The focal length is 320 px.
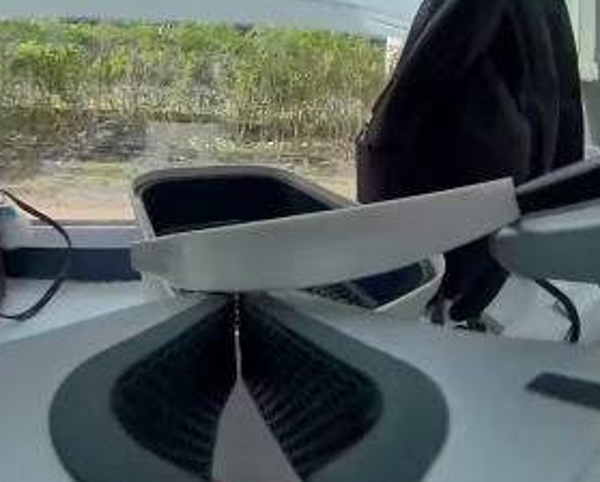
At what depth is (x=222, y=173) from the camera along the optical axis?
0.331m

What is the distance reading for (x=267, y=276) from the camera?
0.338ft

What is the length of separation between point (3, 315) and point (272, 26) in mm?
531

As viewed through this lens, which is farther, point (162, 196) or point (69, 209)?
point (69, 209)

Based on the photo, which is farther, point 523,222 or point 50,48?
point 50,48

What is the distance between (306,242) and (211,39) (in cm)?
42.0

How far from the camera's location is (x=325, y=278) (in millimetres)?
103

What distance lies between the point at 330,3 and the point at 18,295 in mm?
616

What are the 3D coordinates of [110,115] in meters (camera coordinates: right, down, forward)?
(-0.269, -0.168, 0.386)

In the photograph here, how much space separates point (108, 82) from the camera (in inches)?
14.22

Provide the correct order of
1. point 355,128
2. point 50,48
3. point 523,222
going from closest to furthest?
1. point 523,222
2. point 50,48
3. point 355,128

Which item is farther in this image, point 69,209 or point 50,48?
point 69,209

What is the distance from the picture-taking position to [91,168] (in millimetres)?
414

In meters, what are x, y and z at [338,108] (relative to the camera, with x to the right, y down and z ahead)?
(0.073, -0.221, 0.531)

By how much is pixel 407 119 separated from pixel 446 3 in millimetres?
148

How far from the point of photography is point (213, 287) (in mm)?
103

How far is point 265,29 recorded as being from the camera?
0.409m

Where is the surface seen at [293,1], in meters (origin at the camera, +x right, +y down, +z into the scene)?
(0.004, -0.344, 0.390)

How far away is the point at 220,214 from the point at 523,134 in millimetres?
422

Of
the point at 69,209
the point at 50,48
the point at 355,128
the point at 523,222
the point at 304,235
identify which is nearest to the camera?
the point at 304,235

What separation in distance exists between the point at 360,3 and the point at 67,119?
49.7 cm

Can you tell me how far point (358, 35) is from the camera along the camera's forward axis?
470 mm

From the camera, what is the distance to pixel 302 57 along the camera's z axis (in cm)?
45.8
